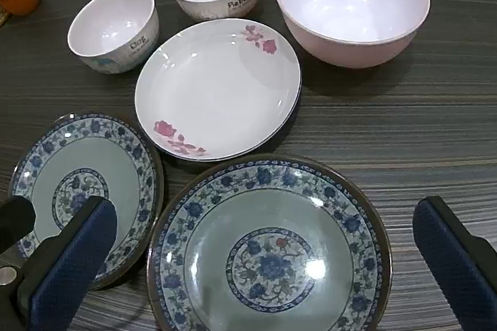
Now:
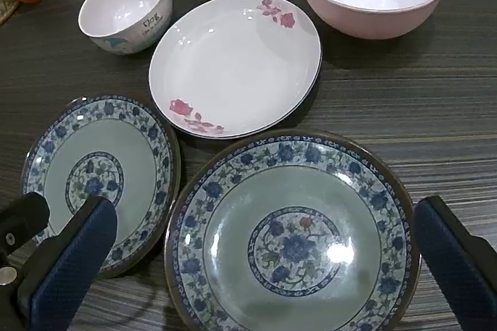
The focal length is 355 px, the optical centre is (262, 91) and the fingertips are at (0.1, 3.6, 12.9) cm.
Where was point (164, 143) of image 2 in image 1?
[148, 162]
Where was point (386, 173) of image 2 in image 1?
[359, 198]
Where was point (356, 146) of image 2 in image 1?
[331, 172]
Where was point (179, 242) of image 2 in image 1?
[161, 258]
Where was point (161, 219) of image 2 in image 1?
[144, 235]
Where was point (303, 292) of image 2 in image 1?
[278, 308]
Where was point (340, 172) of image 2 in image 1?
[315, 195]
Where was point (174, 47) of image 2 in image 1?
[159, 70]
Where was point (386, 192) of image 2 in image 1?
[359, 216]
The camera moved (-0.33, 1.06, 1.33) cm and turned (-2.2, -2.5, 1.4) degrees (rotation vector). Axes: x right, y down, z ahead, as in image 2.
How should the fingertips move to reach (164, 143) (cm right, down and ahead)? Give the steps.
In image 1: (148, 162)
Lens distortion: small
Without the rotation = (148, 162) rotated by (2.2, 2.5, -1.4) degrees = (167, 150)
Parallax in y = 150 - 143 = 7 px, too small to triangulate
Estimated depth ≈ 31.4 cm
Right of the camera ≈ -8.9 cm
Down from the camera ≈ 4.7 cm
From the fingertips = (right, down, depth) - fingertips = (-8.9, 4.7, 31.4) - (0.1, 3.6, 12.9) = (-9.0, 1.1, 18.5) cm
Between the fingers? no
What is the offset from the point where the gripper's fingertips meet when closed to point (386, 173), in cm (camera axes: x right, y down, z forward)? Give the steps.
In image 1: (359, 198)
Lens distortion: small
Without the rotation = (359, 198) rotated by (2.2, 2.5, -1.4) degrees = (377, 182)
Parallax in x = 377 - 386 = -9 px, too small to triangulate
Estimated depth ≈ 25.6 cm
Right of the camera ≈ 9.6 cm
Down from the camera ≈ 6.3 cm
From the fingertips = (right, down, depth) - fingertips = (9.6, 6.3, 25.6) - (0.1, 3.6, 12.9) = (9.5, 2.7, 12.7) cm
Between the fingers? no
